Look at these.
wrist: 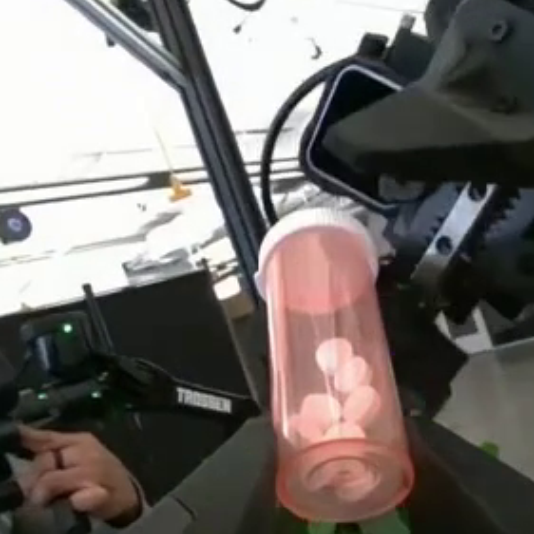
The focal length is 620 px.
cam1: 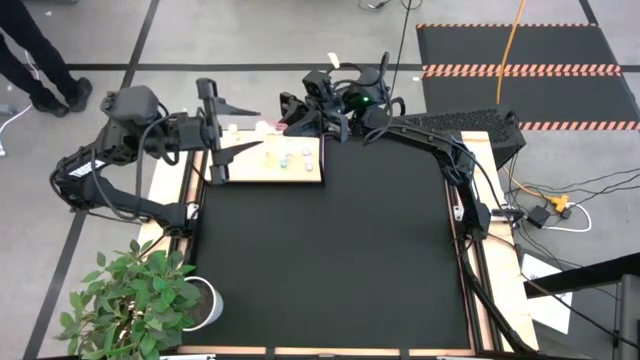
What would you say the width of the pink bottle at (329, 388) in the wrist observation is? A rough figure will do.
2 centimeters.
